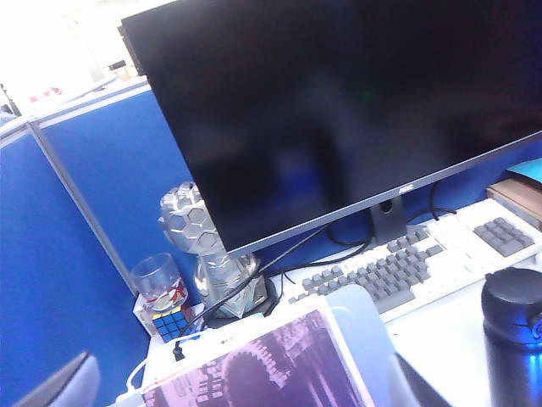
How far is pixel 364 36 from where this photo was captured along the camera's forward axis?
517 mm

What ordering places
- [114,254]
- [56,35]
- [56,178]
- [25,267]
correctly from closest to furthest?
[25,267] < [56,178] < [114,254] < [56,35]

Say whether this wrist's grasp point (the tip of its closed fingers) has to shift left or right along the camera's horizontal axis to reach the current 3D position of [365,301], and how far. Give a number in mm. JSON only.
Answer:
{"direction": "right", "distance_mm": 90}

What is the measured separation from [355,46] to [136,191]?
0.452m

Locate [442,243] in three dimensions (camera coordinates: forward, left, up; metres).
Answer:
(0.680, -0.289, -0.069)

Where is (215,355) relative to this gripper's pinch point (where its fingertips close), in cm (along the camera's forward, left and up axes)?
(19.5, 3.8, -7.6)

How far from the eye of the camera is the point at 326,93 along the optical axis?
53.7 cm

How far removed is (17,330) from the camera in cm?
43.5

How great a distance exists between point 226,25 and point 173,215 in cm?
30.7

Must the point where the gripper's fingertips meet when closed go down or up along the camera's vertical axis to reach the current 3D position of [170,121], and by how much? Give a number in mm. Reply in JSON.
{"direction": "up", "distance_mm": 148}

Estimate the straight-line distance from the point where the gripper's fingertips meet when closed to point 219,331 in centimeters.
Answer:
58.8

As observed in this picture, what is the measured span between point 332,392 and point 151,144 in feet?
1.743

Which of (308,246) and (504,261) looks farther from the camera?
(308,246)

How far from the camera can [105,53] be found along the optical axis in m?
3.927

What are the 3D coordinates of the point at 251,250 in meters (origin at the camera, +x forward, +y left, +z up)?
(0.614, 0.043, -0.074)

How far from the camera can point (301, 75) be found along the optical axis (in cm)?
52.0

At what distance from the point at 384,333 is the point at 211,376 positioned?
162 millimetres

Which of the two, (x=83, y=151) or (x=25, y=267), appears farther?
(x=83, y=151)

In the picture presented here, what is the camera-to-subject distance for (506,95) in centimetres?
59.4

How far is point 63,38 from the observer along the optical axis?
3.629 m

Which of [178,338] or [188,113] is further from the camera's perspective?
[178,338]

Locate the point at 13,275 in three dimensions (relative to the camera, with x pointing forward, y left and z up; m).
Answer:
(0.462, 0.317, -0.086)

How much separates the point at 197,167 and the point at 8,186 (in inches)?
9.87

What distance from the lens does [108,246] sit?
736 mm

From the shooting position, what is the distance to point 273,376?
0.292m

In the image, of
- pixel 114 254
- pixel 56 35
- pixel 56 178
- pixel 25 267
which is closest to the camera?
pixel 25 267

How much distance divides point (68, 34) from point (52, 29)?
0.143 metres
